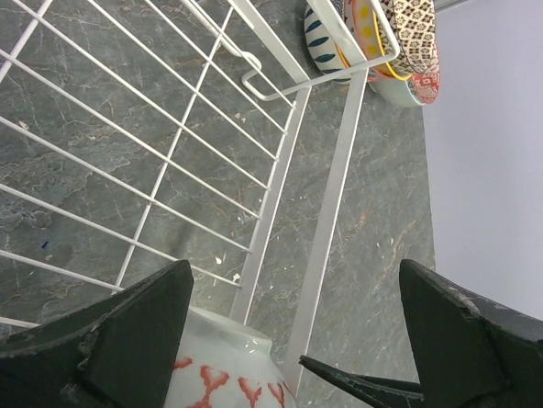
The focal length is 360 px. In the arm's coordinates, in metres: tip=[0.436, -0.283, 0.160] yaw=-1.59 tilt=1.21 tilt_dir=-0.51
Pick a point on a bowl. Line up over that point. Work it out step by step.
Bowl: pixel (413, 18)
Spot straight below the gripper: (128, 262)
Offset right in the picture ≈ 0.202 m
Offset up in the picture ≈ 0.225 m
Picture right, in the arm's axes = (cos(yaw), sin(yaw)) = (cos(-1.59), sin(-1.59)) = (-0.019, -1.000)
Picture up, in the arm's axes = (-sin(yaw), cos(yaw)) = (1.000, -0.019)
Move = offset right × picture right + offset up × picture up = 0.202 × (-0.019, -1.000) + 0.225 × (1.000, -0.019) = (0.221, -0.206) m
Goal = tip + move = (0.436, -0.283) + (0.221, -0.206) = (0.657, -0.489) m
Length of the move = √(0.221² + (-0.206)²) = 0.302 m
Already lined up (within 0.02 m)? 0.302 ≥ 0.02, so no
